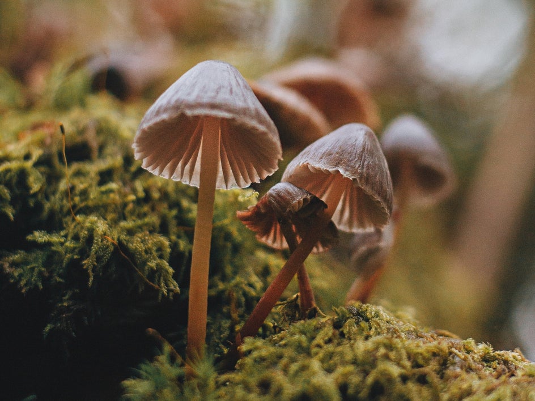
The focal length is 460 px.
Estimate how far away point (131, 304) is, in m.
0.070
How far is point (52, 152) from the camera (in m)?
0.086
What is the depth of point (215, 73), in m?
0.059
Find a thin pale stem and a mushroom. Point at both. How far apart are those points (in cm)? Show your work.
Thin pale stem: pixel (203, 239), depth ~ 6.2 cm
Mushroom: pixel (207, 156), depth ~ 6.3 cm
Gap across the image ~ 1.1 cm
Depth gap = 6.3 - 6.2 = 0.1 cm
Straight-line distance = sqrt(gap across the image**2 + depth gap**2) = sqrt(1.1**2 + 0.1**2) = 1.1 cm
